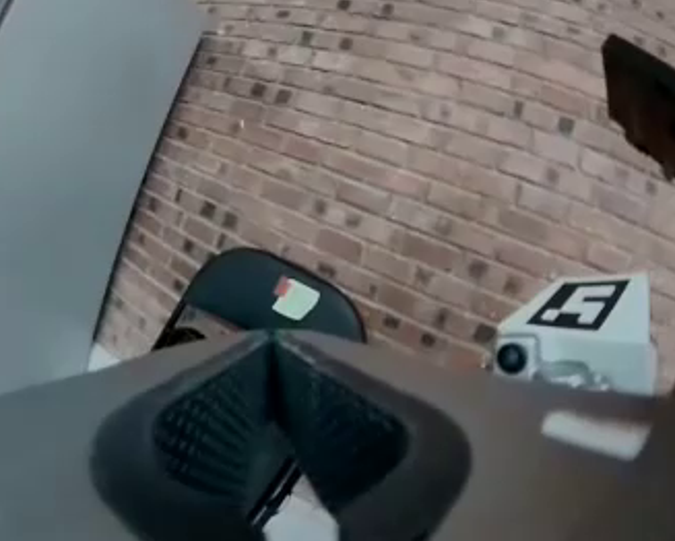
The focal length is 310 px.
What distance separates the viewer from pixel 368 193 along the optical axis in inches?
26.72

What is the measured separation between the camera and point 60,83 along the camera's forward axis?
0.369 m

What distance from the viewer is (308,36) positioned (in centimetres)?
64.6

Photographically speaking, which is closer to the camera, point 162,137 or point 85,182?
point 85,182

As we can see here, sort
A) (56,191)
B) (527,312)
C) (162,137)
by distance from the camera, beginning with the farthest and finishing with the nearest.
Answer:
(162,137) > (56,191) > (527,312)

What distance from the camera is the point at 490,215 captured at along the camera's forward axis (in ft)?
2.101

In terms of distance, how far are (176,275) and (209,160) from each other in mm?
339

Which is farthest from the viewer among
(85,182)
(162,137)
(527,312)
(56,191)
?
(162,137)

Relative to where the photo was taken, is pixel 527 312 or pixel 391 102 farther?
pixel 391 102

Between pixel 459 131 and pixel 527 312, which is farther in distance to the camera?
pixel 459 131

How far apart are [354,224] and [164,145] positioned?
0.602 meters

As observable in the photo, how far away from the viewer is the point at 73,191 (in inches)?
20.79

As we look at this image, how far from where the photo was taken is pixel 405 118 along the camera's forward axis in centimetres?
64.0

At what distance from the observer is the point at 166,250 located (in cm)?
80.0

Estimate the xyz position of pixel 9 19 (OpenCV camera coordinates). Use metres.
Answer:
(-0.523, -0.376, 0.212)

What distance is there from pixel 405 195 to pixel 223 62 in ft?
2.018

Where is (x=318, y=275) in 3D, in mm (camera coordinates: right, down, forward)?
(-41, 12, 723)

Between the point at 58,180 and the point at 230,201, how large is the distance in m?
0.416

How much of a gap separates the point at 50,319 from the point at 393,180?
92.9 cm

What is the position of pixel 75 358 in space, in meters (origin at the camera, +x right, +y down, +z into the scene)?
(-0.778, 0.331, 0.781)

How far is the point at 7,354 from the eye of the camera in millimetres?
532

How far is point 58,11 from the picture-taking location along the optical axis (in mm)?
279

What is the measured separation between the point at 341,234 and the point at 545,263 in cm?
43.7
